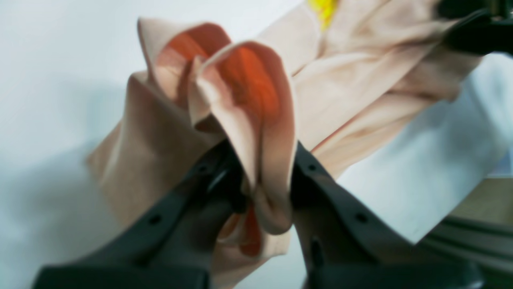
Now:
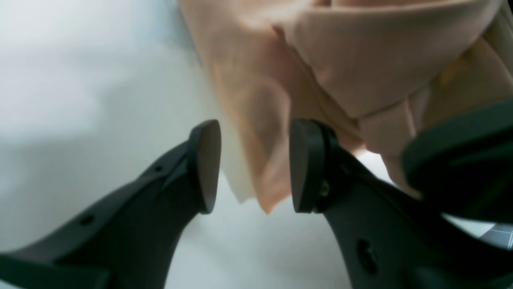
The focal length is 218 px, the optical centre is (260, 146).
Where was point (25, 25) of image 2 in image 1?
[28, 171]
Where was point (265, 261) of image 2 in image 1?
[261, 279]
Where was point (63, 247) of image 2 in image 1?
on the gripper
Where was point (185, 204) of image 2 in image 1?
on the gripper
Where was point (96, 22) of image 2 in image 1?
[71, 147]
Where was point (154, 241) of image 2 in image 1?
on the gripper
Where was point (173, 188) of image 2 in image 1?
on the gripper
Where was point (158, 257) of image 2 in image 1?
on the gripper
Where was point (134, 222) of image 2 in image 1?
on the gripper
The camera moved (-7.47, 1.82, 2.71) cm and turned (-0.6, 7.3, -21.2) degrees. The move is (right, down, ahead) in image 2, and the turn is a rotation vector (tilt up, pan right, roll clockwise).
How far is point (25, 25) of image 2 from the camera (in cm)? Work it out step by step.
Match in image 1: (28, 171)
Lens distortion: too large to triangulate
Depth by eye ≈ 14.3 cm
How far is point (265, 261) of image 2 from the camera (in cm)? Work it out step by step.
Match in image 1: (261, 279)
Lens distortion: small
Corrected for the turn = (261, 279) rotated by (0.6, -7.3, 21.2) degrees = (185, 265)
Shift in x = 185 − 265 = -80 px
Pixels from centre = 185 − 260 = -75 px
Depth = (focal length × move right − pixels from centre × move ahead) ÷ shift = (218 × (-7.47) − (-75) × 2.71) ÷ (-80) = (-1628.46 − (-203.25)) ÷ (-80) = -1425.21 ÷ (-80) = 17.8 cm
